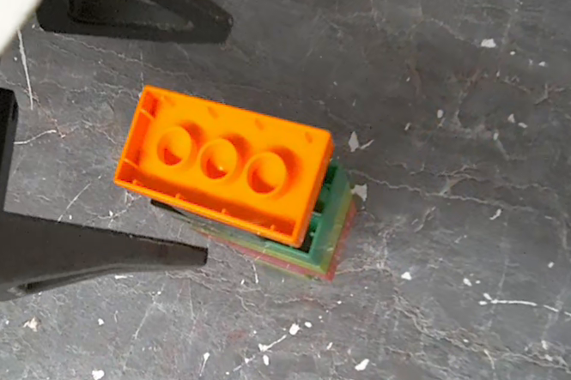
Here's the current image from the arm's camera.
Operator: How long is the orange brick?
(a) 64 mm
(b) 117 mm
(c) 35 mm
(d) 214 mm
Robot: a
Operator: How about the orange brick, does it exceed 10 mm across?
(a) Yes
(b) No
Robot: a
